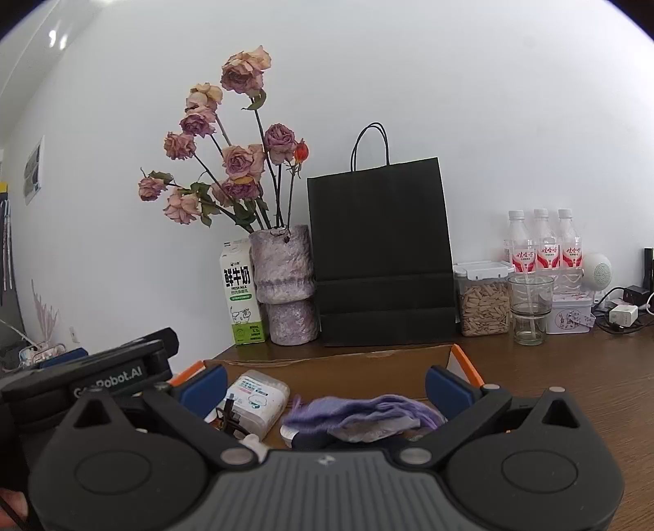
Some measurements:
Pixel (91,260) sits 963 mm from the camera.
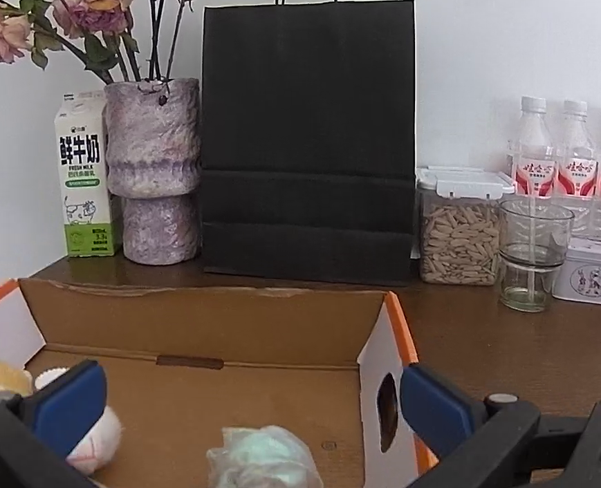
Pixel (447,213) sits 581 mm from the camera.
